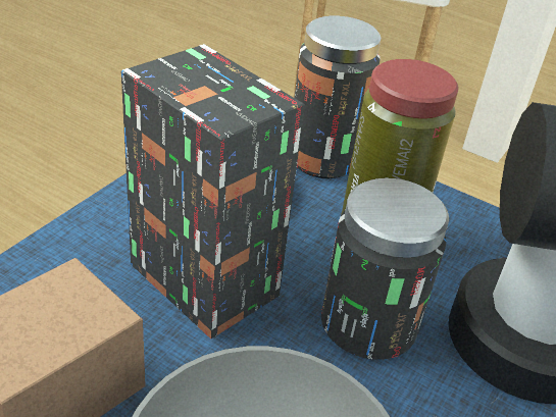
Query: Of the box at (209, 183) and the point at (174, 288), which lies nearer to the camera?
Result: The box at (209, 183)
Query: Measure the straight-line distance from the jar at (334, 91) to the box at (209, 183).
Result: 8.1 inches
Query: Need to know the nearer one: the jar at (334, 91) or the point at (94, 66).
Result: The jar at (334, 91)
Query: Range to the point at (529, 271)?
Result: 17.0 inches
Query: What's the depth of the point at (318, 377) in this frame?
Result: 16.3 inches
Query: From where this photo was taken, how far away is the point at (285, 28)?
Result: 114.0 inches
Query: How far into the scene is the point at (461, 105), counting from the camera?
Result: 99.5 inches
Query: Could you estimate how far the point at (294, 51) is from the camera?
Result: 107.8 inches
